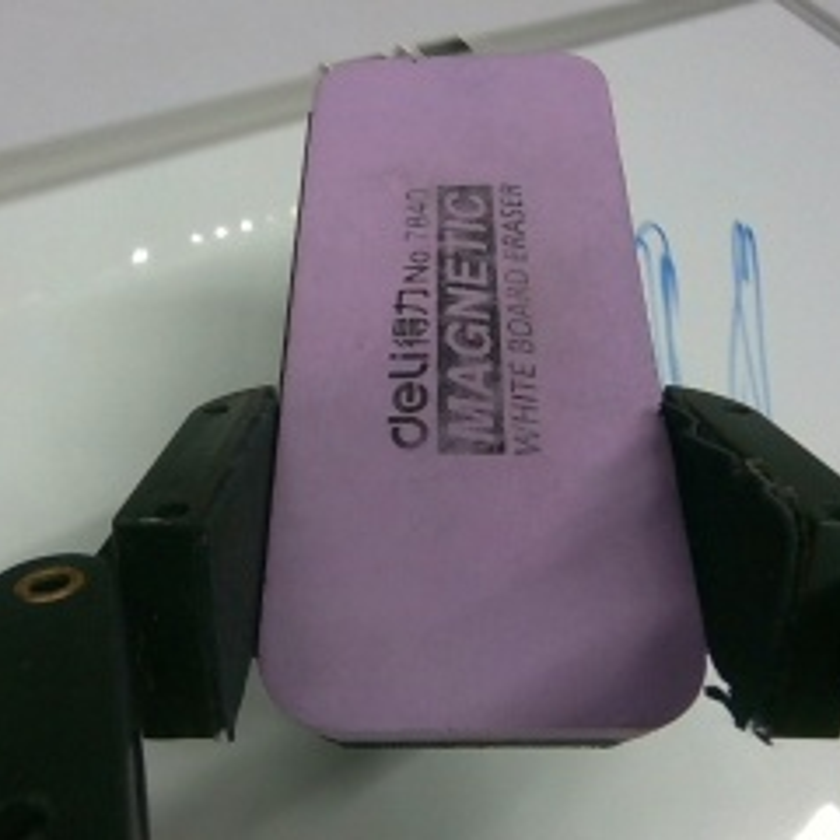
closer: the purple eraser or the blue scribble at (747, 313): purple eraser
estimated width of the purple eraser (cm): 4
